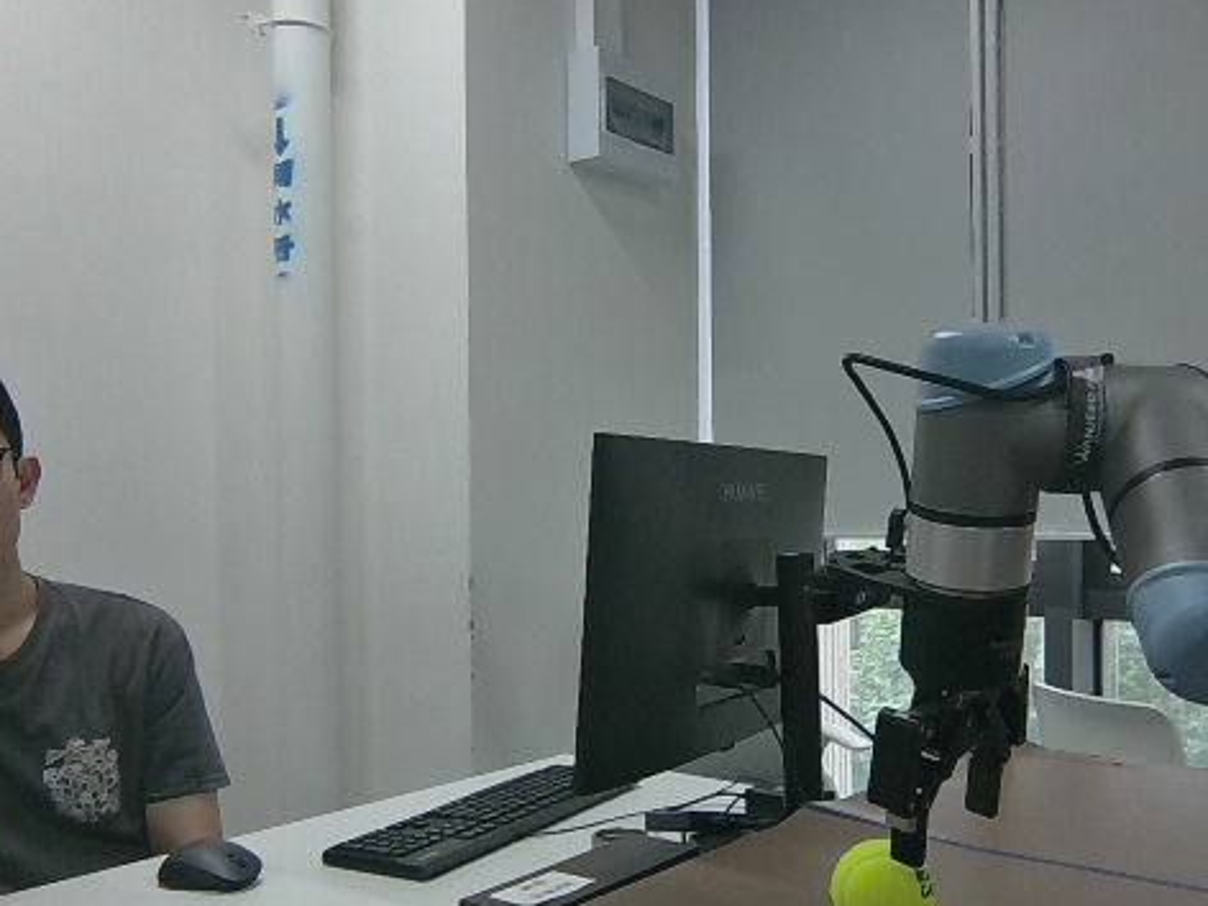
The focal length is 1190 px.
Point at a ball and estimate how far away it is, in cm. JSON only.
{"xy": [884, 891], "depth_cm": 73.5}
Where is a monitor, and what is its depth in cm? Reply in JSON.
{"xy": [705, 574], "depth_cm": 119.6}
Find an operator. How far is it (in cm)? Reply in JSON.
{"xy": [39, 679], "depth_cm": 127.9}
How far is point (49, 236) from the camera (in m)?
2.282
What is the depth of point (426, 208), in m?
2.425
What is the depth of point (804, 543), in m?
1.401
